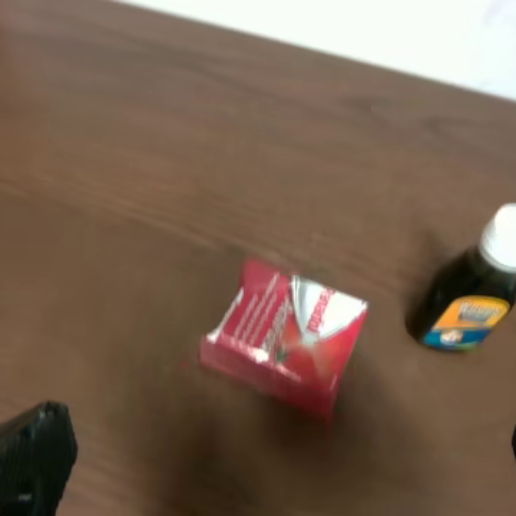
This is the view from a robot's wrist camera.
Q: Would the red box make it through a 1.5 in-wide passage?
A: No.
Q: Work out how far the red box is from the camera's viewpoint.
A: About 10.6 in.
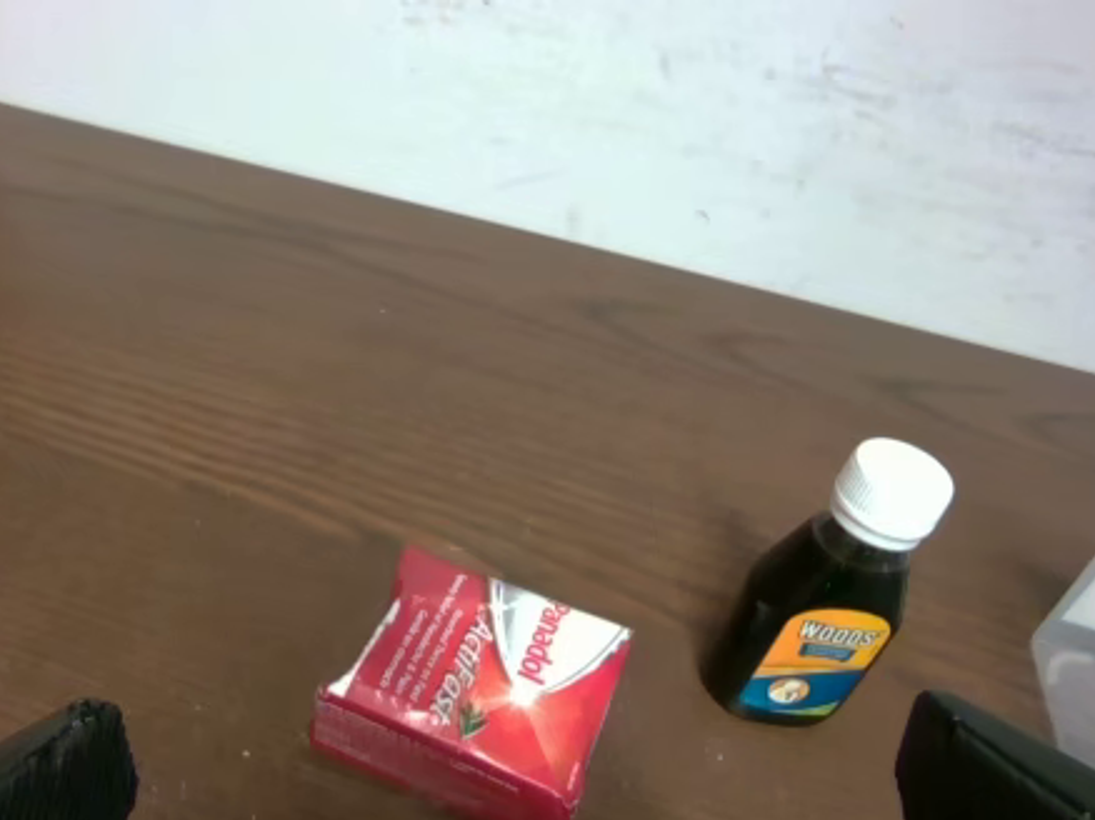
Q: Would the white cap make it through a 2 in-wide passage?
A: Yes.
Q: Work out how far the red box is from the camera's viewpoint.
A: About 9.6 in.
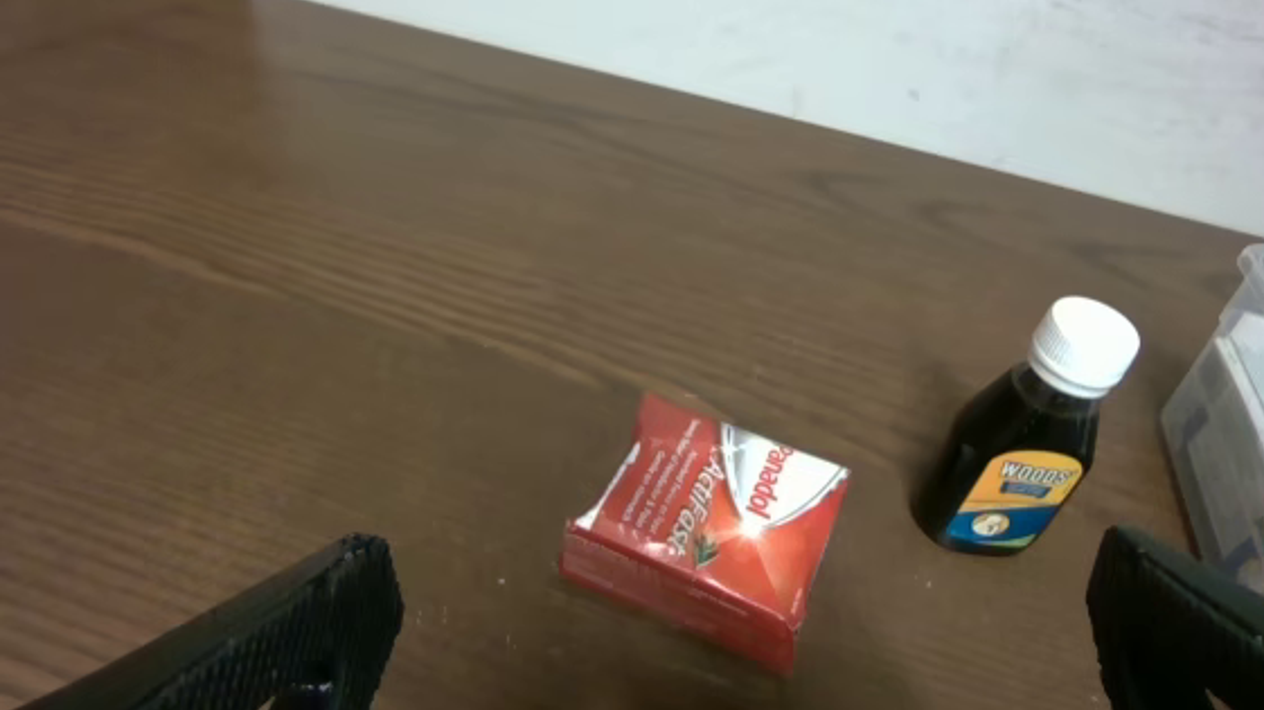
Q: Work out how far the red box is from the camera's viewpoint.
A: About 9.5 in.
